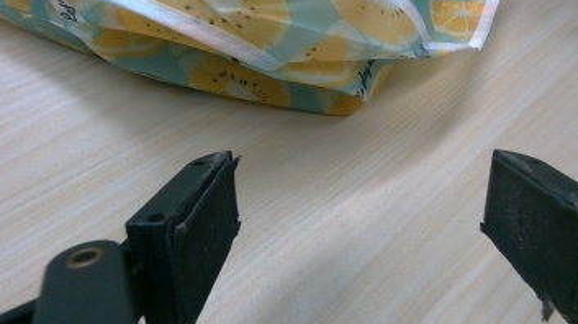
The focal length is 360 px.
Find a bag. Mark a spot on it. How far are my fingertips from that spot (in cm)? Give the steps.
Where the fingertips would meet: at (364, 169), depth ≈ 11.4 cm
Bag: at (257, 23), depth ≈ 12.2 cm
Ahead = object depth − fingertip depth = 12.2 − 11.4 = 0.8 cm
Right of the fingertips ≈ -3.6 cm
Down from the fingertips ≈ -4.9 cm
Total distance = √(ahead² + right² + down²) = √(0.8² + (-3.6)² + (-4.9)²) = 6.1 cm
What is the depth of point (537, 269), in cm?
7.7
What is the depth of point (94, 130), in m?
0.172
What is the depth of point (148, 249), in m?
0.063
